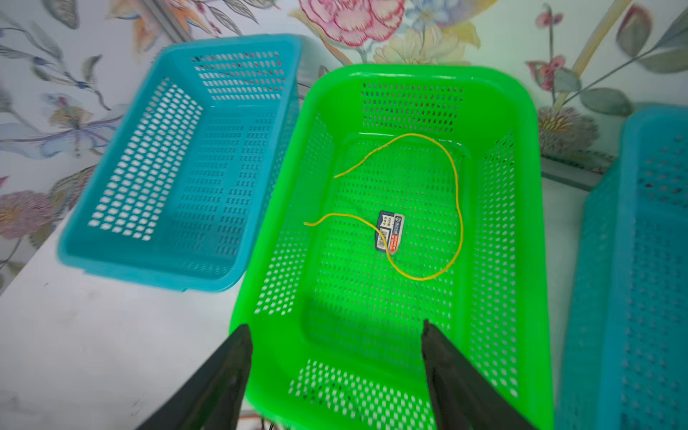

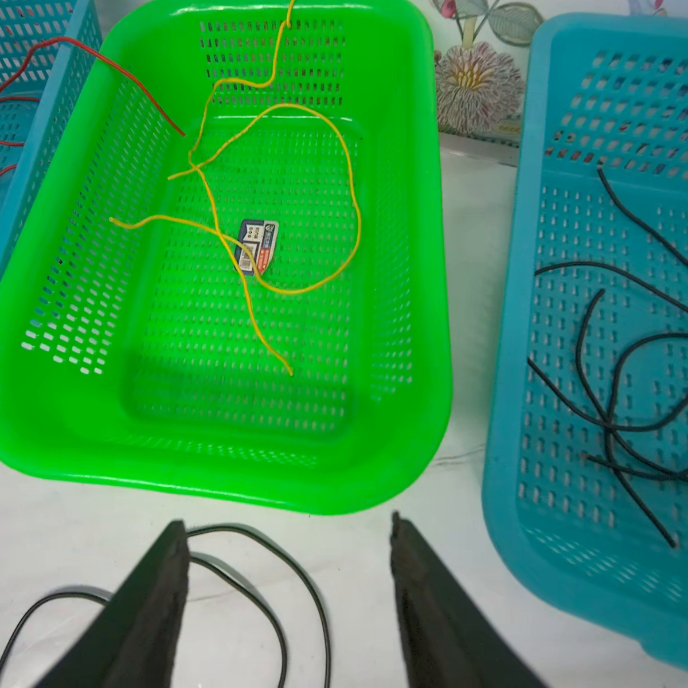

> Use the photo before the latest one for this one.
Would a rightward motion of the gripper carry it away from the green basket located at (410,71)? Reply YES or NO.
NO
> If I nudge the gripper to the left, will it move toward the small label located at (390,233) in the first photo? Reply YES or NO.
NO
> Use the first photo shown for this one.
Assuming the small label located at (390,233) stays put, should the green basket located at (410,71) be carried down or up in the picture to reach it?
down
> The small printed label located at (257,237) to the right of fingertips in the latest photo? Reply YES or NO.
NO
